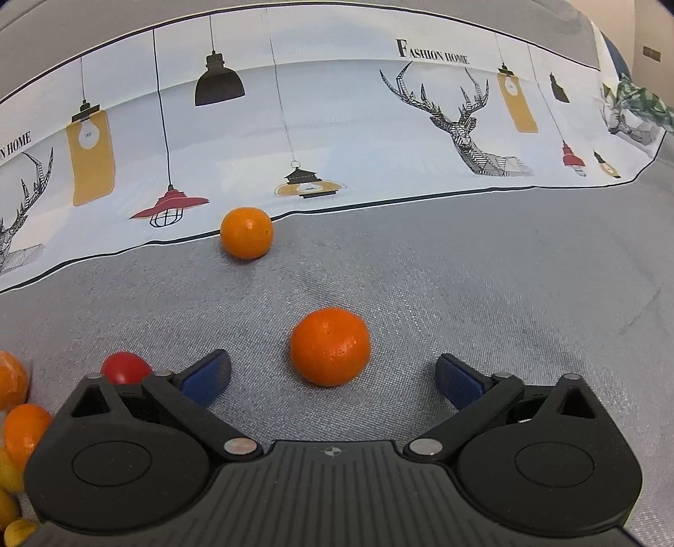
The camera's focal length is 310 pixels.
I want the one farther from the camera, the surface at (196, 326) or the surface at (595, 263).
the surface at (595, 263)
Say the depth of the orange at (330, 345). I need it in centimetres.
~12.8 centimetres
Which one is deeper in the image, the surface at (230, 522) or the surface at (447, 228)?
the surface at (447, 228)
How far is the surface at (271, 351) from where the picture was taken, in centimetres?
~14.6 centimetres
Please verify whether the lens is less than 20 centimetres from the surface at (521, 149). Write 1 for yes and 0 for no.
0
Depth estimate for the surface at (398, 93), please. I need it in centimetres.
~33.8 centimetres
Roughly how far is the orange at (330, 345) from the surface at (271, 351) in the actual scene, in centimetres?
~3.4 centimetres
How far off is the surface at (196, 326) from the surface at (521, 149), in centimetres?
~47.5 centimetres
